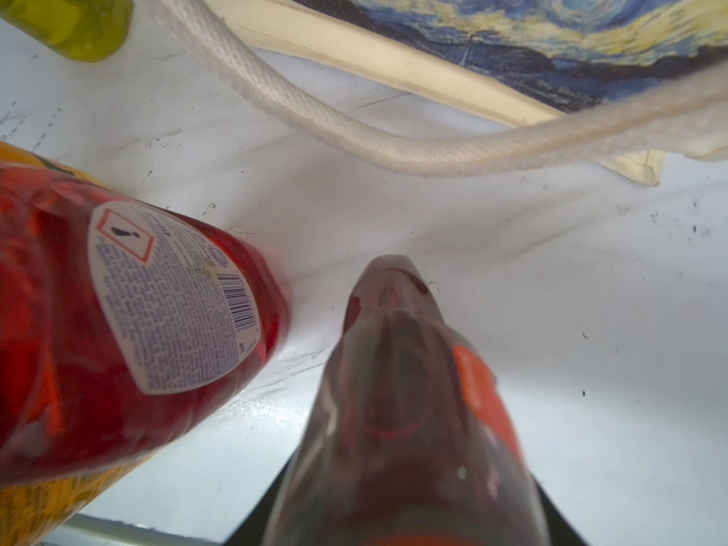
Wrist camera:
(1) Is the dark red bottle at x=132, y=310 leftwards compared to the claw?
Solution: Yes.
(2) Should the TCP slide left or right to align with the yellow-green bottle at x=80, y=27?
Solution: Left.
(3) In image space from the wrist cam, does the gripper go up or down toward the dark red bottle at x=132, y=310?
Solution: Up.
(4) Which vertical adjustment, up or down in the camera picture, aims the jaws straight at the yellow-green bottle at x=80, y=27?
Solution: Up.
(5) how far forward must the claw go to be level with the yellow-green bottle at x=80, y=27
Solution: Around 0.169m.
